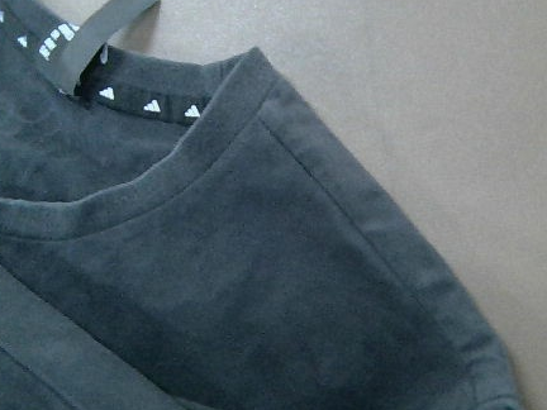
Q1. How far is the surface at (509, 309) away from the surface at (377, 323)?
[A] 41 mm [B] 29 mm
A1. A

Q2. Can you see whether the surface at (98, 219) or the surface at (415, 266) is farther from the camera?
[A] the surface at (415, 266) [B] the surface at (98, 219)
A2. B

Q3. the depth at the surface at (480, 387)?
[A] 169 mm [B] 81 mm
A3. A

